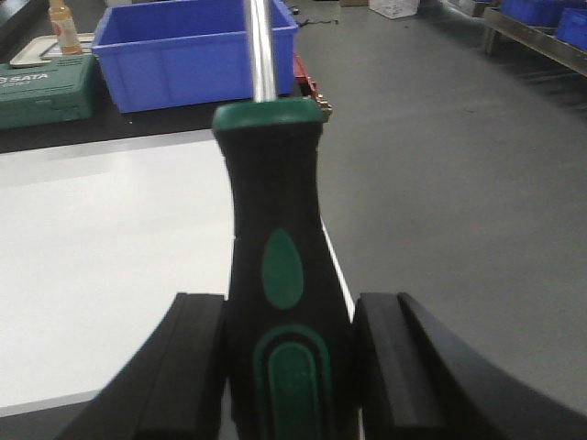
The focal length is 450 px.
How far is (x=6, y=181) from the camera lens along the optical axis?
98.6 centimetres

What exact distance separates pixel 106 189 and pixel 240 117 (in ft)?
3.076

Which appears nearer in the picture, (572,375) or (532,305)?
(572,375)

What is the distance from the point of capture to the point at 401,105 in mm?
2809

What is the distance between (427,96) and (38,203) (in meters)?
2.495

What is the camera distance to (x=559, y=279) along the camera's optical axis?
5.430ft

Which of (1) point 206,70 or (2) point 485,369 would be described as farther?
(1) point 206,70

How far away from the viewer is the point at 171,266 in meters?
0.767

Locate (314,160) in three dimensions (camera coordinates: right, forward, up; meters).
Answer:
(0.005, 0.100, 0.010)

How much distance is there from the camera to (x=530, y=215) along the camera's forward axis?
194.5cm

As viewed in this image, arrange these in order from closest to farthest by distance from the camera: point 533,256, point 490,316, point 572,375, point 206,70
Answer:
point 206,70
point 572,375
point 490,316
point 533,256

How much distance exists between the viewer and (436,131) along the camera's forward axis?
2.550 metres

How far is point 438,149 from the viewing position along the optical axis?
94.26 inches

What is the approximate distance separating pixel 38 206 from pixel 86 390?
0.473 meters

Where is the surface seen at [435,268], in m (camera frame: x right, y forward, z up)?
(0.536, 1.726, -0.241)

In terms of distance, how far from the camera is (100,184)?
96.7 centimetres

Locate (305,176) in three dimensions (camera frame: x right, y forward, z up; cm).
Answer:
(0.3, 9.8, 0.6)

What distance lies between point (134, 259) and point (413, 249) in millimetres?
1273

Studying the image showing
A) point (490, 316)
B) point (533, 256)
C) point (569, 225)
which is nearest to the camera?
point (490, 316)

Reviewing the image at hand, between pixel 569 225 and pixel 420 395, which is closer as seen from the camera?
pixel 420 395

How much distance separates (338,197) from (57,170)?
1.312 m

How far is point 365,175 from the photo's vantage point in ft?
7.351

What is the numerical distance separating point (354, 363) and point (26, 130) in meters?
1.208
